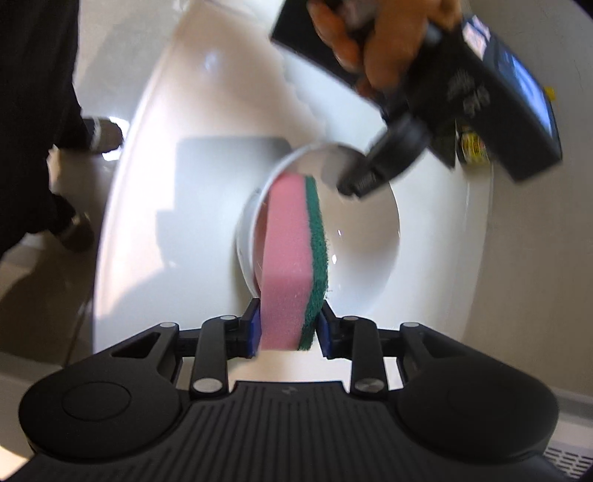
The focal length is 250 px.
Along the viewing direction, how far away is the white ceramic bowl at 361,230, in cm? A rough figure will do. ~22 centimeters
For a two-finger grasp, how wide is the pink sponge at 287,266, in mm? ~25 millimeters
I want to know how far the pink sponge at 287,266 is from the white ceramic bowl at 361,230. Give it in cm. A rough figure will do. ~13 centimeters
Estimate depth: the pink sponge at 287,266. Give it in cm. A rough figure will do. ~12 centimeters
